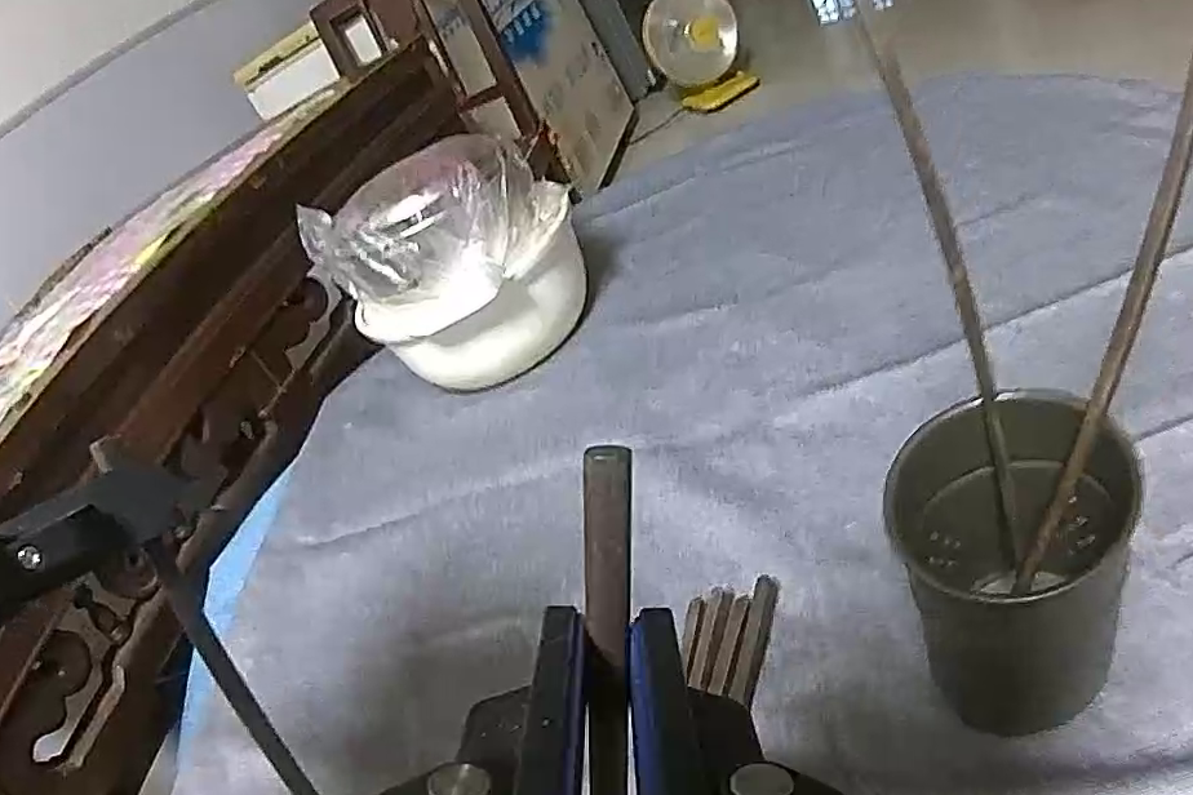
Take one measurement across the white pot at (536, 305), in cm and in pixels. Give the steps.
Physical span ≈ 14.9 cm
Edge pixels: (399, 357), (585, 274)
Span in pixels = sqrt((585 - 399)^2 + (357 - 274)^2) = 204 px
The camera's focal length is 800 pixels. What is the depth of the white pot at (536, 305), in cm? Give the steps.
Distance from the camera = focal length * physical span / span in pixels = 800 * 14.9 / 204 = 58.4 cm
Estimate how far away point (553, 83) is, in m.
2.16
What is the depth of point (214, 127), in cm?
180.6
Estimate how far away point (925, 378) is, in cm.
39.6
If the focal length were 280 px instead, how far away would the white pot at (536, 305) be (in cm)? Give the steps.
Distance from the camera = focal length * physical span / span in pixels = 280 * 14.9 / 204 = 20.5 cm
